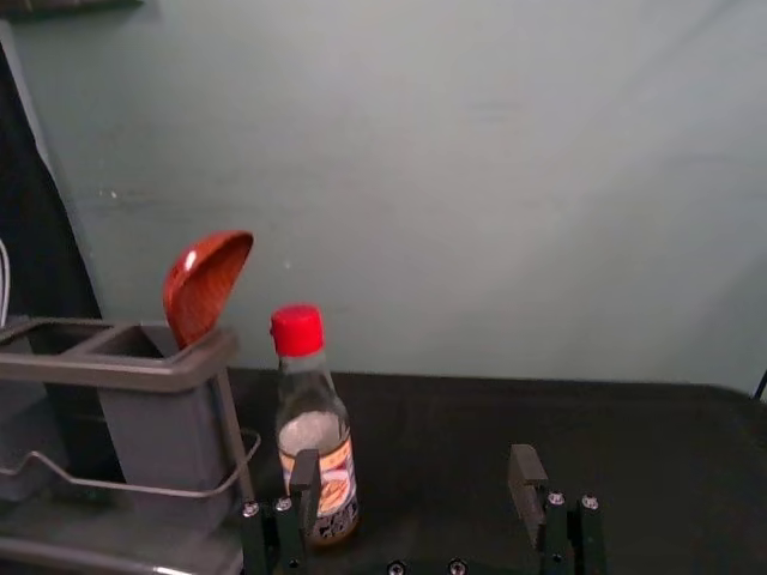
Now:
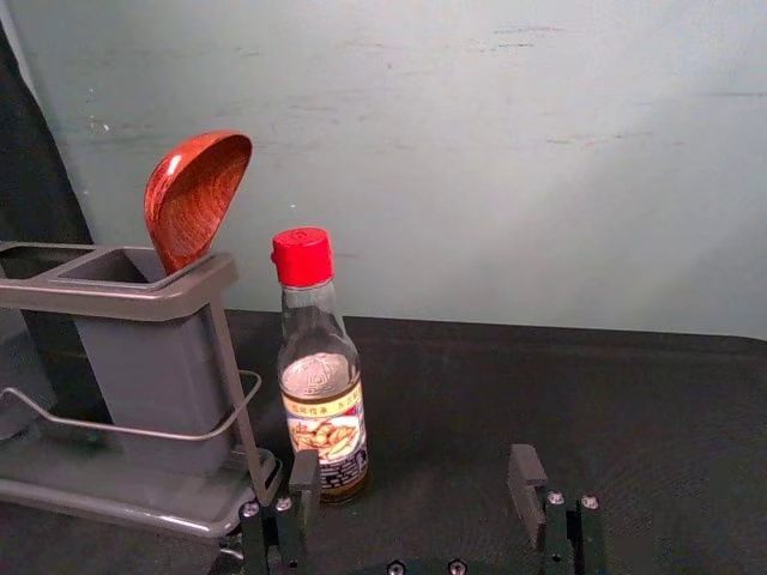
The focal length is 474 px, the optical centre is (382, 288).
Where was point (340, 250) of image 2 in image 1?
[334, 305]
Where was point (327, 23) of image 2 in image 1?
[318, 100]
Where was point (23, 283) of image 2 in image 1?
[52, 359]
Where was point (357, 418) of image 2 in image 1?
[347, 472]
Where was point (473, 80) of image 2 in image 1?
[453, 148]
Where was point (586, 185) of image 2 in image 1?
[562, 239]
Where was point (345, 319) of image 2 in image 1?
[335, 378]
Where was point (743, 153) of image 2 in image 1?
[703, 209]
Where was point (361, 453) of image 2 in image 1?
[351, 505]
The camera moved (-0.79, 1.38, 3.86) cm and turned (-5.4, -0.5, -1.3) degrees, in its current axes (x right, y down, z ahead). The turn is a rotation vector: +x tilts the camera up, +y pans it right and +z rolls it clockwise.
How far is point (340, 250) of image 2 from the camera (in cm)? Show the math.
Same point in image 1: (334, 305)
Lens distortion: small
Corrected for the turn = (334, 305) rotated by (5.4, 0.5, 1.3) degrees = (338, 259)
Shift in y = 259 - 250 = 9 px, too small to triangulate
Estimated depth ≈ 82.6 cm
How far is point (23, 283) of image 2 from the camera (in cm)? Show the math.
Same point in image 1: (52, 359)
Lens distortion: small
Corrected for the turn = (52, 359) rotated by (5.4, 0.5, 1.3) degrees = (60, 306)
Shift in x = 60 - 23 = 37 px
Pixels from centre = 60 - 382 = -322 px
Depth = (focal length * move right - pixels from centre * move ahead) / shift = (474 * (-0.79) - (-322) * 3.86) / 37 = (-374.46 - (-1242.92)) / 37 = 868.46 / 37 = 23.5 cm
